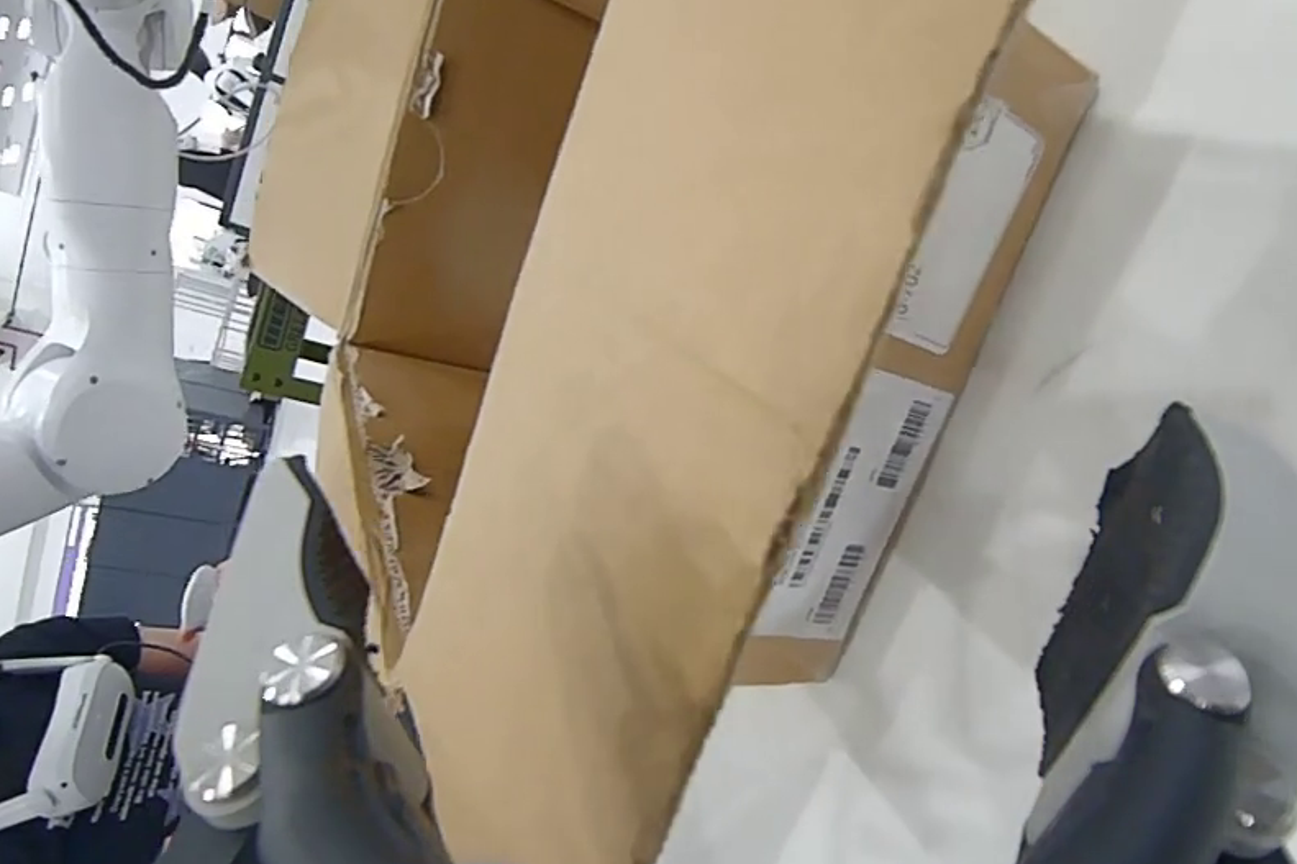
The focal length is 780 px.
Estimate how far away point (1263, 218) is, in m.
0.20
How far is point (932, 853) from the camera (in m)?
0.25
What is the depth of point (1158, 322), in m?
0.22
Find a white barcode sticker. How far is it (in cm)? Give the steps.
Position in the image: (874, 502)
Edges: (797, 640), (916, 380)
Span in pixels = sqrt((916 - 797)^2 + (640 - 380)^2) = 286 px
True span: about 10.4 cm
Distance = focal length * true span / span in pixels = 780 * 10.4 / 286 = 28.4 cm
